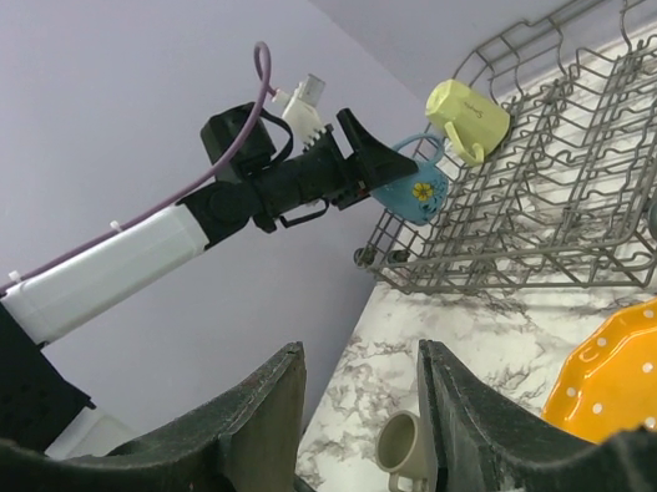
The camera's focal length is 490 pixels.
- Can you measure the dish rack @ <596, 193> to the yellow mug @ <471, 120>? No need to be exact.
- 10 inches
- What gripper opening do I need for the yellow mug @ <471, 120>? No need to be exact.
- 3 inches
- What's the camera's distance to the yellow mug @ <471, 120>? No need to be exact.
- 28 inches
